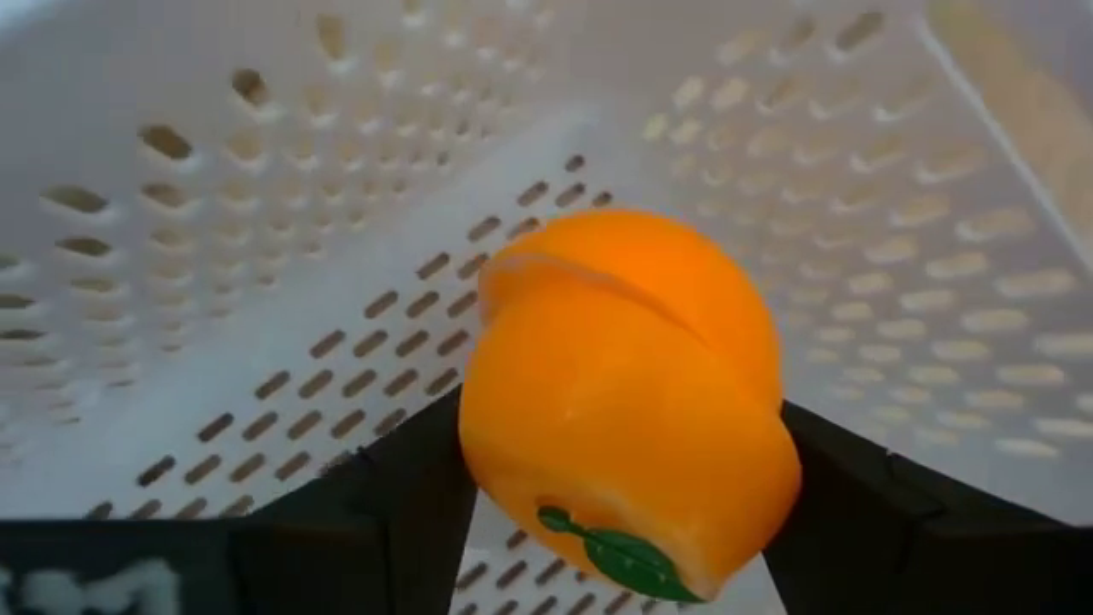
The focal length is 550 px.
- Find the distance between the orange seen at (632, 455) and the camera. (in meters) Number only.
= 0.06
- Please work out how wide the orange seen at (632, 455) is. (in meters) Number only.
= 0.04
